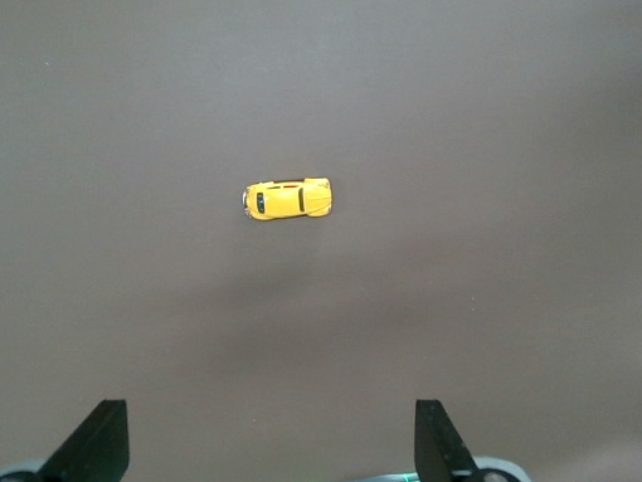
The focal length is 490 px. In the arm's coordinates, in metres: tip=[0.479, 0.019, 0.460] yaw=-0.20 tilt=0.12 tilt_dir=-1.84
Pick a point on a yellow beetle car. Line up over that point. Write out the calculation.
Yellow beetle car: at (276, 199)
Spot straight below the gripper: (297, 201)
Gap right in the image ≈ -0.026 m
Gap up in the image ≈ 0.002 m
Image right, in the arm's axes = (cos(yaw), sin(yaw)) = (cos(-0.20), sin(-0.20)) = (0.980, -0.199)
Image up, in the arm's axes = (-sin(yaw), cos(yaw)) = (0.199, 0.980)
Move = gap right × image right + gap up × image up = -0.026 × (0.980, -0.199) + 0.002 × (0.199, 0.980) = (-0.025, 0.007) m
Goal = tip + move = (0.479, 0.019) + (-0.025, 0.007) = (0.454, 0.026) m
Distance to move = √((-0.025)² + 0.007²) = 0.026 m
Lined up to begin with (within 0.02 m)? 0.026 ≥ 0.02, so no
